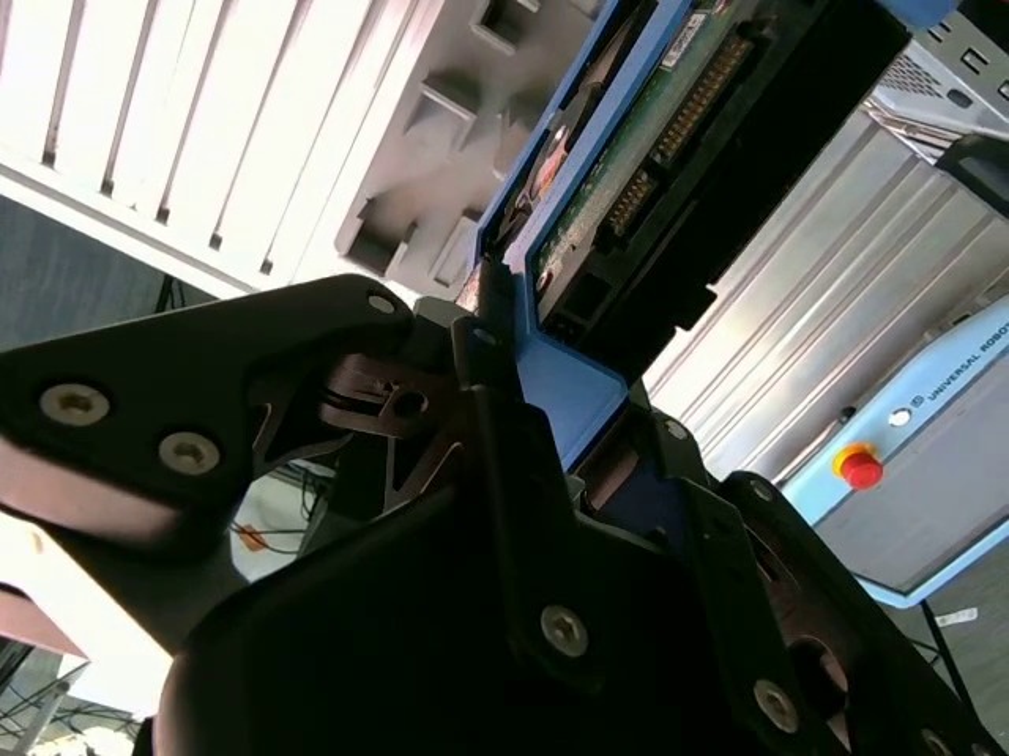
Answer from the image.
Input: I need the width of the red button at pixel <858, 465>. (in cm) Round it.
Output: 3 cm
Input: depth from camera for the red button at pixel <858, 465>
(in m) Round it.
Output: 0.49 m
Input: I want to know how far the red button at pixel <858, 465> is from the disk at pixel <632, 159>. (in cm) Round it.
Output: 46 cm
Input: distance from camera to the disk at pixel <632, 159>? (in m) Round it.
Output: 0.12 m
